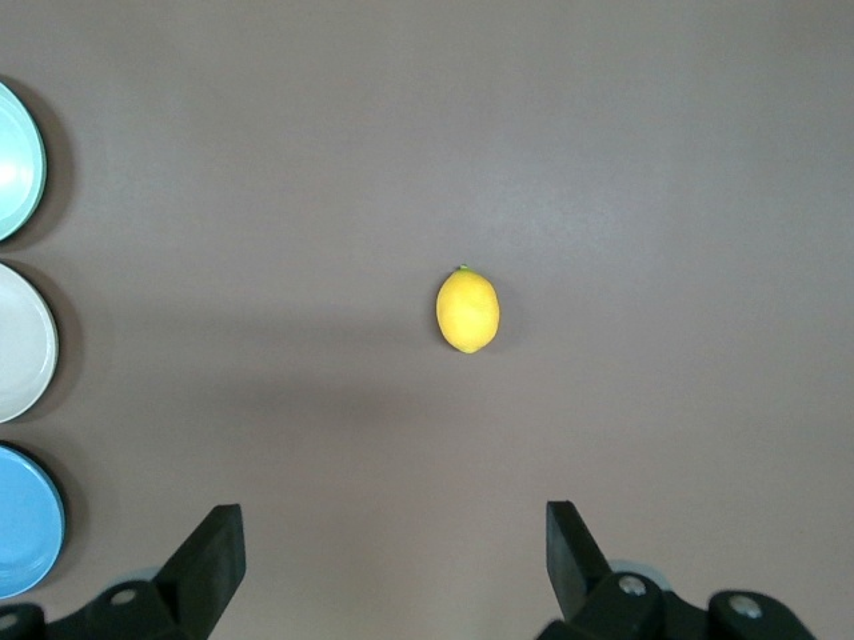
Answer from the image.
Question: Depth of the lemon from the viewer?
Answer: 20.3 in

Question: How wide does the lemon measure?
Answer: 2.9 in

